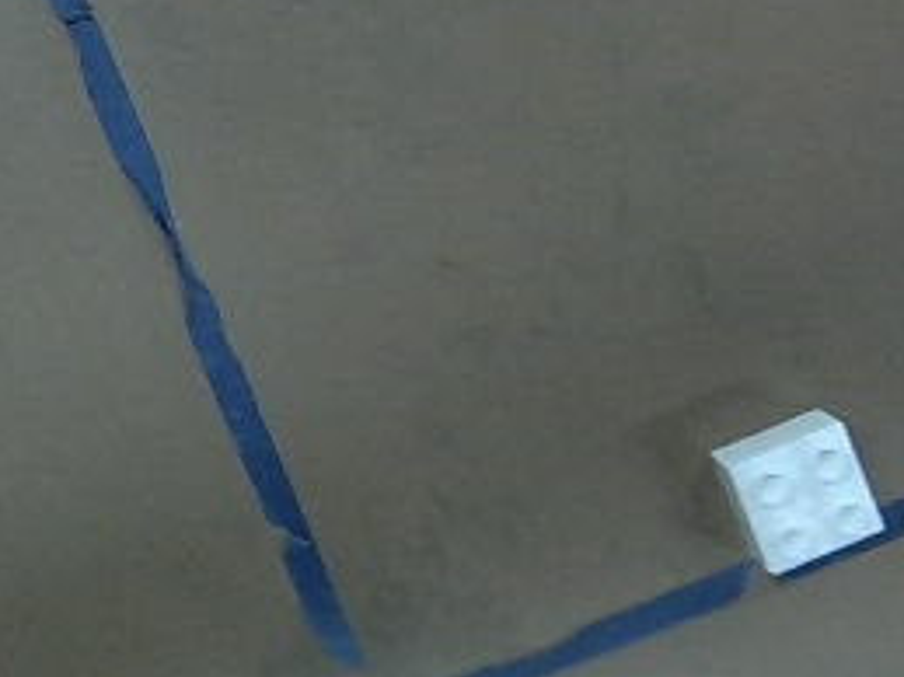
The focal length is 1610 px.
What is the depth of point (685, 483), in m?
0.44
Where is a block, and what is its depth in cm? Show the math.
Pixel: (797, 483)
Endpoints: (772, 426), (824, 552)
Span in the image = sqrt((824 - 772)**2 + (552 - 426)**2) = 136 px
Real span ~ 3.5 cm
Distance from the camera = focal length * real span / span in the image = 1610 * 3.5 / 136 = 41.4 cm
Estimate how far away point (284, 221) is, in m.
0.43
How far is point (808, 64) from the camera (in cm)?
42.2
